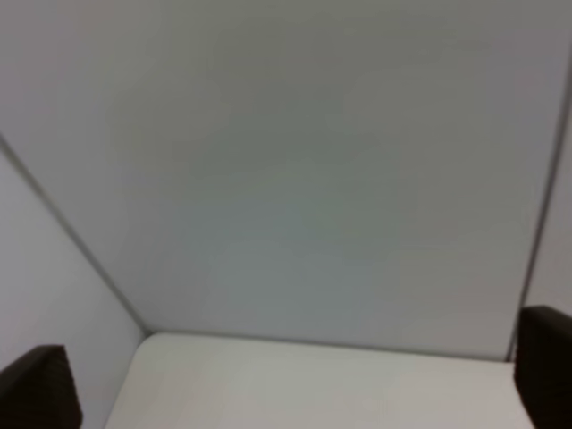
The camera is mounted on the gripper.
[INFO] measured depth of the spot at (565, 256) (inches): 15.4
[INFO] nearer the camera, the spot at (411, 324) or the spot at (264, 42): spot at (264, 42)
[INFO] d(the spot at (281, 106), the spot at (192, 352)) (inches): 14.1
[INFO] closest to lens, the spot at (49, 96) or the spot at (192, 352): spot at (49, 96)
